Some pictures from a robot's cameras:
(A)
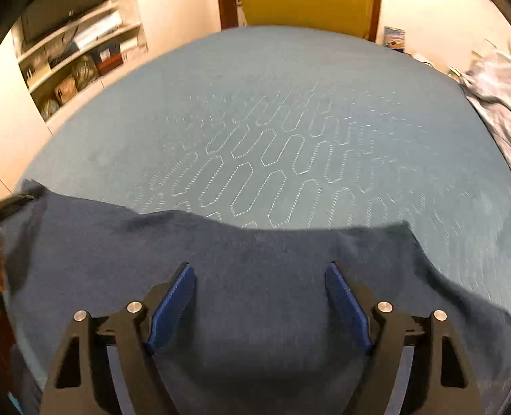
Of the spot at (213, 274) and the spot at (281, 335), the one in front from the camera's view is the spot at (281, 335).
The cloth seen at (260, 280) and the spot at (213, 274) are 34 millimetres apart.
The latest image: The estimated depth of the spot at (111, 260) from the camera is 156 millimetres.
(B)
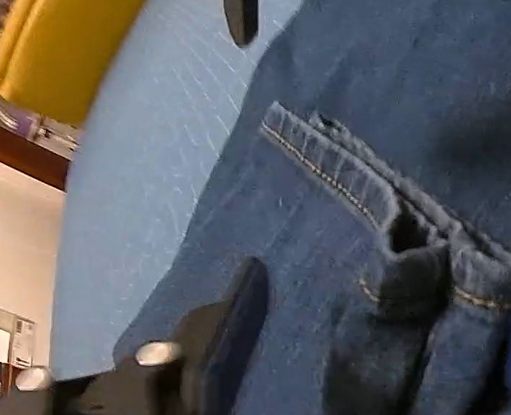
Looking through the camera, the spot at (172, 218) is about 404 millimetres away.
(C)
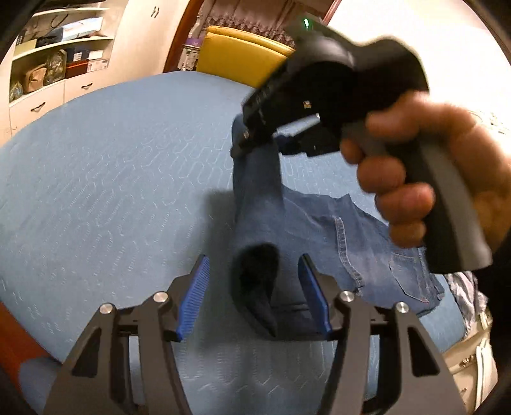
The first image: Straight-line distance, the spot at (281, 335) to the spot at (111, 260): 160 millimetres.
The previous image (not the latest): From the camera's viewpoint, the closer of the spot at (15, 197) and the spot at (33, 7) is the spot at (33, 7).
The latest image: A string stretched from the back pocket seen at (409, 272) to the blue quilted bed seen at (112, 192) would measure 601 millimetres.
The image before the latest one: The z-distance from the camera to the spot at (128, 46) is 1299 millimetres.
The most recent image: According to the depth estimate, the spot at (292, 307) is 213 millimetres from the camera.
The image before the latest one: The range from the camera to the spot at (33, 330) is 1690 millimetres.
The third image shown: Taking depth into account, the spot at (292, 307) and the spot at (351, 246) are 189 millimetres apart.
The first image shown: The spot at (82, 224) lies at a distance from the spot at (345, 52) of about 833 millimetres.
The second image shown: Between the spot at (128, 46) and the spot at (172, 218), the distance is 1073 millimetres.
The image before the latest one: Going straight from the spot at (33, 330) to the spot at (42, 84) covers 971 millimetres.
